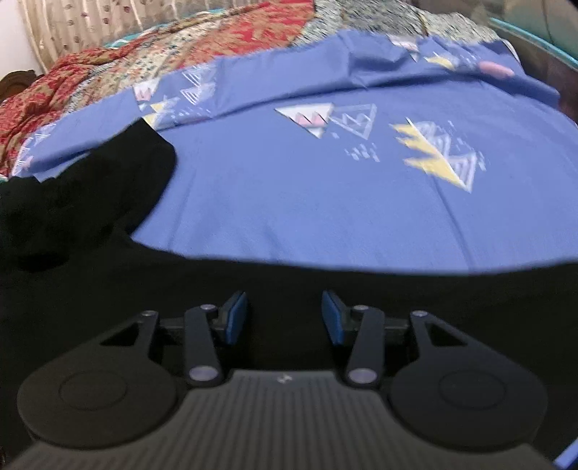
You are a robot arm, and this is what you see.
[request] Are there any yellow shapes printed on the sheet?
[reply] Yes, the sheet has some yellow shapes in its print.
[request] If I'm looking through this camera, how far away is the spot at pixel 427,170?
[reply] From the lens, the spot at pixel 427,170 is about 24.8 centimeters away.
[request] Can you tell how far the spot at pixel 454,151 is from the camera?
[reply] The spot at pixel 454,151 is at a depth of 25.9 centimeters.
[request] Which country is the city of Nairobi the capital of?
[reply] Nairobi is the capital of Kenya.
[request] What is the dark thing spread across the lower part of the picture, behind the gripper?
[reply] A piece of black fabric
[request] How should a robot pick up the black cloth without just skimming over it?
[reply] Pinch a raised fold or loose edge firmly, then lift it slowly.
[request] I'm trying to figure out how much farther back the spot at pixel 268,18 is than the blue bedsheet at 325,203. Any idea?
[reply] Subtracting the depth of the blue bedsheet at 325,203 from that of the spot at pixel 268,18 gives 29.2 centimeters.
